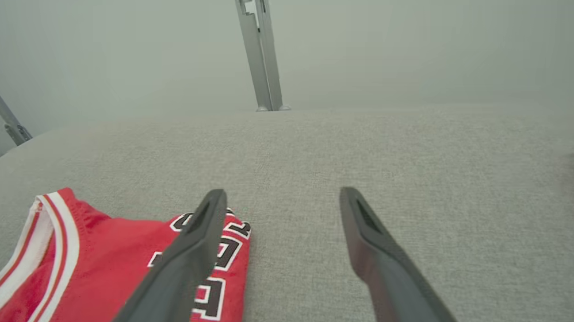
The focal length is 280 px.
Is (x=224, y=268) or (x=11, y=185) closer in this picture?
(x=224, y=268)

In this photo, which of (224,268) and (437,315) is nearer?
(437,315)

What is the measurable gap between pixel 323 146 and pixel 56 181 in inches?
14.42

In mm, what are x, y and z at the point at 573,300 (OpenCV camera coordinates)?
(182, 88, 175)

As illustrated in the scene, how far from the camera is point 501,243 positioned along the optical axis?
212mm

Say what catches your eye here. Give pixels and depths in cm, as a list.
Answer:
- jersey (93, 289): 19.3 cm

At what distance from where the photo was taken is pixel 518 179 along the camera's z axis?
26.3 cm

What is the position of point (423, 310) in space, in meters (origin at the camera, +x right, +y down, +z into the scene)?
(0.031, 0.034, 0.064)

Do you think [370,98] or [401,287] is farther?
[370,98]

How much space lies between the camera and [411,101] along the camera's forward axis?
71.2cm

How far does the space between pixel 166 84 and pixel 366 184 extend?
2.430 ft

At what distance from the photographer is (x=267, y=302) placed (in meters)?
0.198

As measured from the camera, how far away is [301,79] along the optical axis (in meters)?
0.744

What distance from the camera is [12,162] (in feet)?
1.509

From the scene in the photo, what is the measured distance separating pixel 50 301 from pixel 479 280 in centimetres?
30.4

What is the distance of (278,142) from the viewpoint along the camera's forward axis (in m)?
0.369

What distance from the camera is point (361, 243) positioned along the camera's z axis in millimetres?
85

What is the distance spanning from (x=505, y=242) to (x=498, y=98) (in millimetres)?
590
